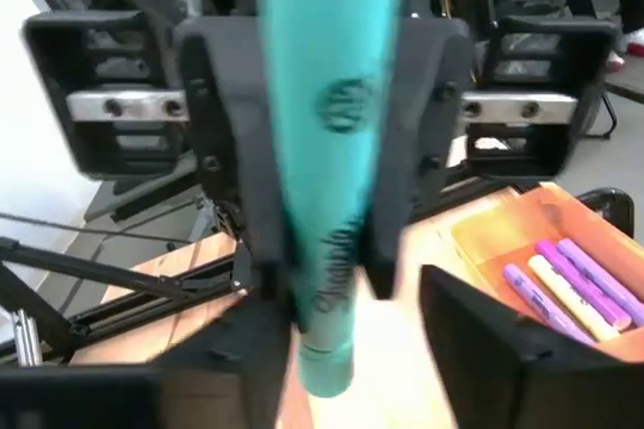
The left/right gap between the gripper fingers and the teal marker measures 0.01 metres left.
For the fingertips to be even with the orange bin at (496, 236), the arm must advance 0.31 metres.
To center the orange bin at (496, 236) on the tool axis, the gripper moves 0.19 metres right and 0.12 metres down.
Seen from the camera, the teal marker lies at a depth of 0.05 metres.
